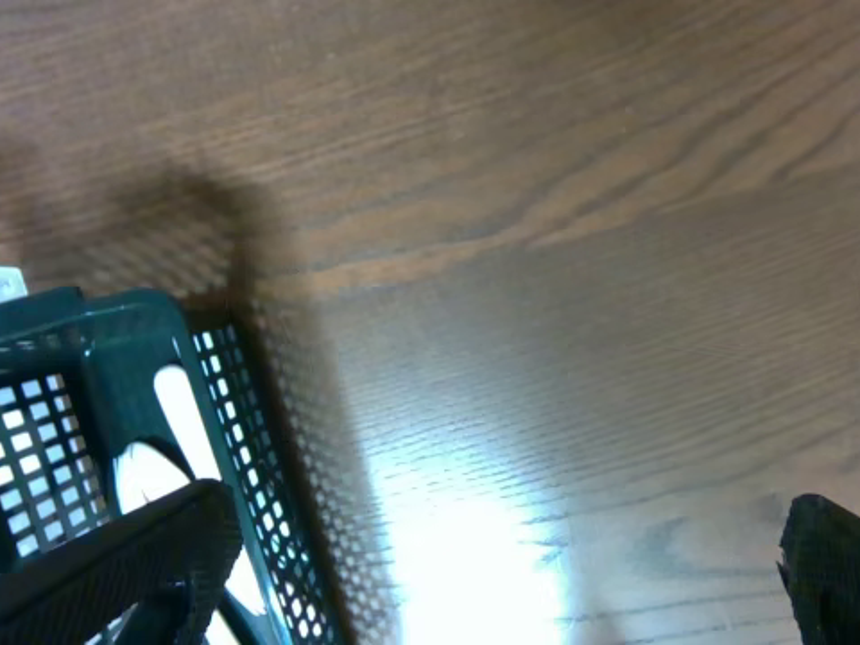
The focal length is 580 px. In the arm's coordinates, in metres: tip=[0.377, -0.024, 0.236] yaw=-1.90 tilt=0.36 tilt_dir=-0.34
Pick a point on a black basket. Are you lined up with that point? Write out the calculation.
Black basket: pixel (47, 396)
Where the gripper would land: (506, 351)
Gap right in the picture ≈ -0.252 m
Gap up in the picture ≈ -0.025 m
Picture right, in the arm's axes = (cos(yaw), sin(yaw)) = (cos(-1.90), sin(-1.90)) = (-0.323, -0.946)
Picture up, in the arm's axes = (-sin(yaw), cos(yaw)) = (0.946, -0.323)
Move = gap right × picture right + gap up × picture up = -0.252 × (-0.323, -0.946) + (-0.025) × (0.946, -0.323) = (0.058, 0.246) m
New position = tip + move = (0.377, -0.024) + (0.058, 0.246) = (0.435, 0.222) m
Length of the move = √(0.058² + 0.246²) = 0.253 m
Lined up (within 0.02 m)? 0.253 ≥ 0.02, so no
